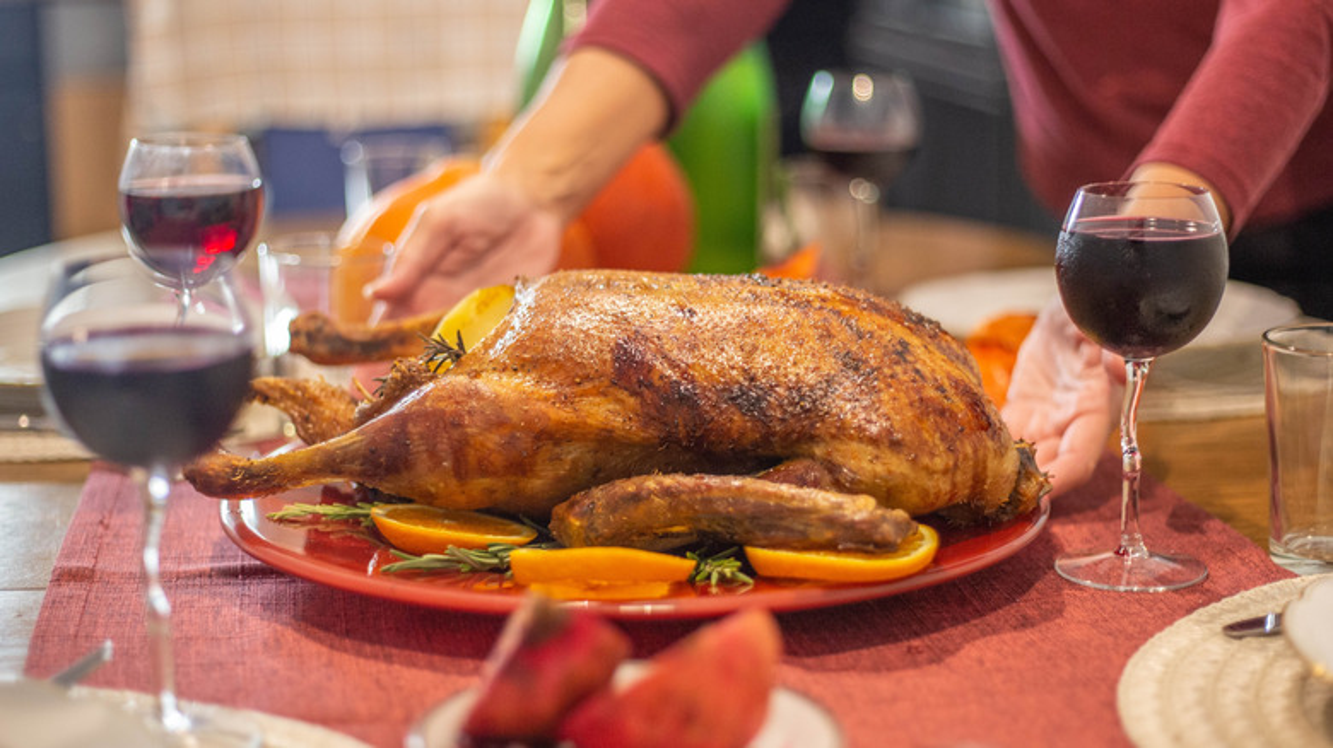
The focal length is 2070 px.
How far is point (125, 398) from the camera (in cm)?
69.6
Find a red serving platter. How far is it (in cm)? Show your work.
Location: (494, 595)
Endpoints: (228, 533), (1021, 547)
Span in pixels = √((1021 − 228)² + (547 − 533)²) = 793 px
Physical span ≈ 32.5 cm
Depth = focal length × physical span / span in pixels = 2070 × 32.5 / 793 = 84.8 cm
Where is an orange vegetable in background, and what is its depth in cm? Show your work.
Location: (587, 243)
Endpoints: (340, 229), (692, 212)
Span in pixels = √((692 − 340)² + (229 − 212)²) = 352 px
Physical span ≈ 24.2 cm
Depth = focal length × physical span / span in pixels = 2070 × 24.2 / 352 = 142.3 cm
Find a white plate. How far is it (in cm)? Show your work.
Location: (1039, 289)
Endpoints: (899, 296), (1299, 313)
Span in pixels = √((1299 − 899)² + (313 − 296)²) = 400 px
Physical span ≈ 26.5 cm
Depth = focal length × physical span / span in pixels = 2070 × 26.5 / 400 = 137.1 cm
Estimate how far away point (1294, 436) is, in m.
0.887
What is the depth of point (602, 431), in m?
0.870
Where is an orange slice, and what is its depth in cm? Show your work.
Location: (848, 561)
Endpoints: (754, 567), (933, 555)
Span in pixels = √((933 − 754)² + (567 − 555)²) = 179 px
Physical span ≈ 7.1 cm
Depth = focal length × physical span / span in pixels = 2070 × 7.1 / 179 = 82.1 cm
